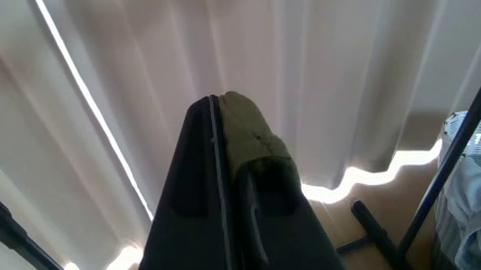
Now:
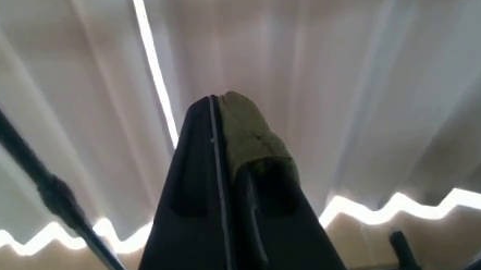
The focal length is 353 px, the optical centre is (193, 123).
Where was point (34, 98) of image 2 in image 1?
out of view
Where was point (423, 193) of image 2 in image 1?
[371, 161]
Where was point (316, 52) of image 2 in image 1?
[232, 39]
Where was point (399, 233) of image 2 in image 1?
[359, 202]
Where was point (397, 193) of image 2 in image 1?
[348, 167]
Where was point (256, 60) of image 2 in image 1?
[178, 56]
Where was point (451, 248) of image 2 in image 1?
[407, 206]
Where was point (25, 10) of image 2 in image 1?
out of view
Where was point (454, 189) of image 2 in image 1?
[396, 152]
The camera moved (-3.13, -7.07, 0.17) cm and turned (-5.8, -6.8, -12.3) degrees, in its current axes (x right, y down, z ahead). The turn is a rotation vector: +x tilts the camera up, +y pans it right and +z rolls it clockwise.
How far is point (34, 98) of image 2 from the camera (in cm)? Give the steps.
Match in image 1: out of view, so can't triangulate
Depth by eye ≈ 68.2 cm
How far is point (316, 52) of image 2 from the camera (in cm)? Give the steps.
Match in image 1: (232, 39)
Lens distortion: small
With the camera's turn undone = (232, 39) rotated by (5.8, 6.8, 12.3) degrees = (299, 13)
Parallax in y = 13 - 52 = -39 px
Pixels from centre = 13 - 123 = -110 px
Depth = (focal length * move down - pixels from centre * move ahead) / parallax = (353 * (-7.07) - (-110) * 0.17) / (-39) = (-2495.71 - (-18.7)) / (-39) = -2477.01 / (-39) = 63.5 cm
